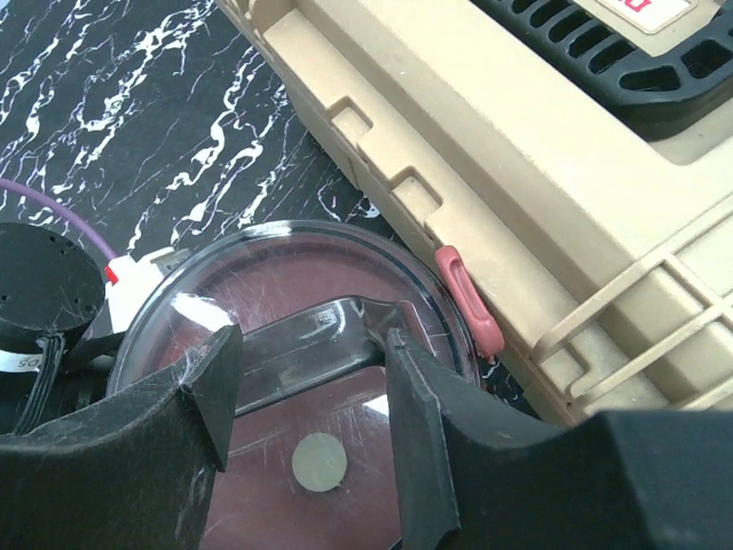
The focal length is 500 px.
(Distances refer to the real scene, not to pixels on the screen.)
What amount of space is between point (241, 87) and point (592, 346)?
0.432 metres

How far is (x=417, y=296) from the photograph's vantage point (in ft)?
0.622

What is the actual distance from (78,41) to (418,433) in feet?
2.122

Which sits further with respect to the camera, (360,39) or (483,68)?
(360,39)

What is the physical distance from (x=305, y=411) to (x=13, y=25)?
0.674 meters

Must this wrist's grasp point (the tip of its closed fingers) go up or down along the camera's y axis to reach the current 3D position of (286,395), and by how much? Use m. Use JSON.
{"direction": "down", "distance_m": 0.019}

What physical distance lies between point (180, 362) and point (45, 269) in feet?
0.419

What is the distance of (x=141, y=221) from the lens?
439mm

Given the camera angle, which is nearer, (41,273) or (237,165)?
(41,273)

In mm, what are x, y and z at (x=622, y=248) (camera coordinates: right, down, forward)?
(72, -8, 145)

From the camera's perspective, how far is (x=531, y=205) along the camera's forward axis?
0.160 m

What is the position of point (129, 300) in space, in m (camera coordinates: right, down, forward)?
(-0.151, 0.016, 0.307)

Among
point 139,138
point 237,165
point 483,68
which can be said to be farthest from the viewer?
point 139,138

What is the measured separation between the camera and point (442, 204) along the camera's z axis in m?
0.193

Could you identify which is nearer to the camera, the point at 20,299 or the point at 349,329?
the point at 349,329

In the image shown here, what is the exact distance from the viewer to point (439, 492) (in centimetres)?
7.5

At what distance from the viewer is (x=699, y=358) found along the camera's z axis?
13.6cm

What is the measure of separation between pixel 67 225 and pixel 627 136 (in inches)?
18.34

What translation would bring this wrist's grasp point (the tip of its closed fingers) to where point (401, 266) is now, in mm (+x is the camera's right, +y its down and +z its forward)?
(30, -23, 46)

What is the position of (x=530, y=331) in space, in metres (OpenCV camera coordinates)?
(0.054, 0.019, 0.168)

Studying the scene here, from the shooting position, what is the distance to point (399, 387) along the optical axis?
0.116m

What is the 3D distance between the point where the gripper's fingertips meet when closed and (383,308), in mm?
31

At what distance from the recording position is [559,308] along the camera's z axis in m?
0.170

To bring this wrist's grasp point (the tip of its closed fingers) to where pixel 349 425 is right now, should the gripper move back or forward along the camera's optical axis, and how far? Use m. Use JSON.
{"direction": "forward", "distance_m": 0.036}

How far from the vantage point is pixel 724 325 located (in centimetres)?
13.2

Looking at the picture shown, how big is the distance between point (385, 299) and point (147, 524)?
0.425 feet

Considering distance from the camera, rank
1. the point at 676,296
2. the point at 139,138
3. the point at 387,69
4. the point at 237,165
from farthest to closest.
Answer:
the point at 139,138 → the point at 237,165 → the point at 387,69 → the point at 676,296
